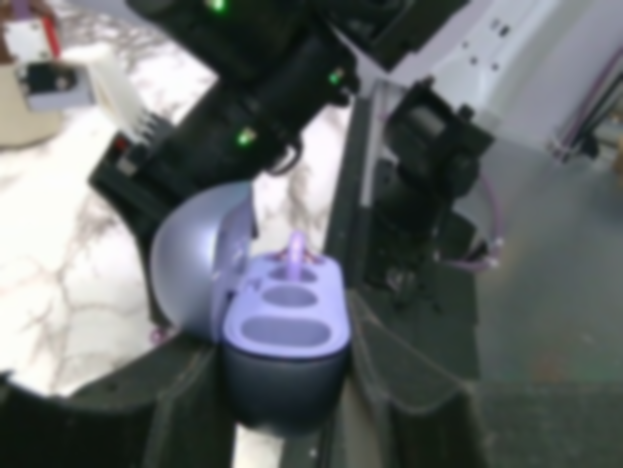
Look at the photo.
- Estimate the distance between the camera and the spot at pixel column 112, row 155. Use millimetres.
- 251 mm
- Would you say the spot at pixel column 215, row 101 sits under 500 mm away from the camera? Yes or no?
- yes
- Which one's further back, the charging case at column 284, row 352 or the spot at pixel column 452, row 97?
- the spot at pixel column 452, row 97
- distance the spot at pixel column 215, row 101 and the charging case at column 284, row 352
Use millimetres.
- 198 mm
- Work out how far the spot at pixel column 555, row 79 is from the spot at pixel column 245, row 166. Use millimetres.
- 575 mm
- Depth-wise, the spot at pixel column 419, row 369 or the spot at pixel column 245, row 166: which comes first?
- the spot at pixel column 419, row 369
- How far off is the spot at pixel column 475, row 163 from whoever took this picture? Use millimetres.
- 409 mm
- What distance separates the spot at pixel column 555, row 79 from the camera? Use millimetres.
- 661 mm
